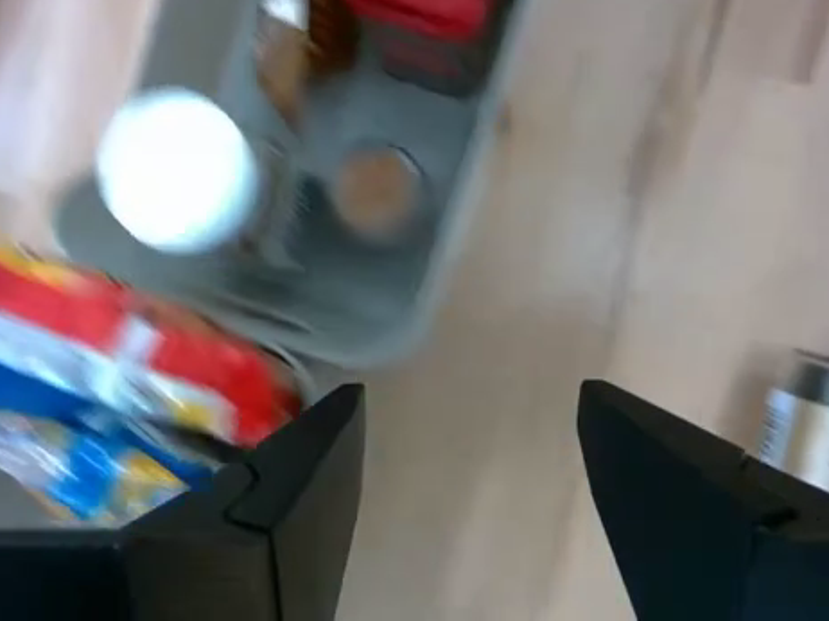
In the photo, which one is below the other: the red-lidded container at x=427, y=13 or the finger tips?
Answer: the finger tips
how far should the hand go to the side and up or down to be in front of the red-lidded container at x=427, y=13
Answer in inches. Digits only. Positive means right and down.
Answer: [-0.3, -3.1]
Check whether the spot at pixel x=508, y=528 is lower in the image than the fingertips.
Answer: yes
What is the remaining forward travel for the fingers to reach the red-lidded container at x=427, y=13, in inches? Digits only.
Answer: 4.2
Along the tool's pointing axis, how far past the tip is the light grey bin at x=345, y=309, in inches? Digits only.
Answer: 6.1
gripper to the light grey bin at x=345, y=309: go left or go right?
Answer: left
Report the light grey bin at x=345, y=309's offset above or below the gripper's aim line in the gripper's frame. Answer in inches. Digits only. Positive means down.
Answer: 1.5
